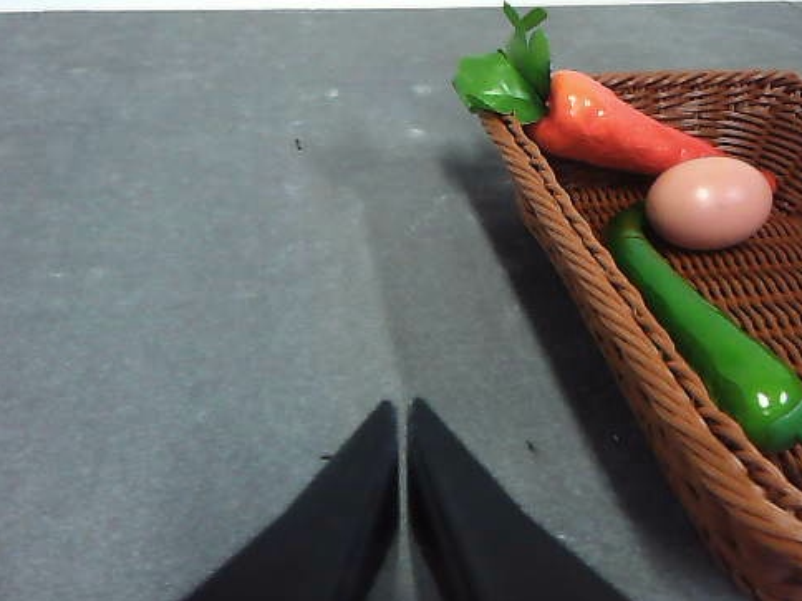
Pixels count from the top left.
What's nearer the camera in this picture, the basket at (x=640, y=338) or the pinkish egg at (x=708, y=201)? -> basket
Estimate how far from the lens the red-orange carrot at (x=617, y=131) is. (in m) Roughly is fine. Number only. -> 0.38
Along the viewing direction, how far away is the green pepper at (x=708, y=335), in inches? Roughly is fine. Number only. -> 10
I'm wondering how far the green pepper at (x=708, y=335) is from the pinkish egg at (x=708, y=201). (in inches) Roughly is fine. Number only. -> 4
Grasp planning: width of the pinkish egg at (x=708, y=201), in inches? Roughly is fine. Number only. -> 2
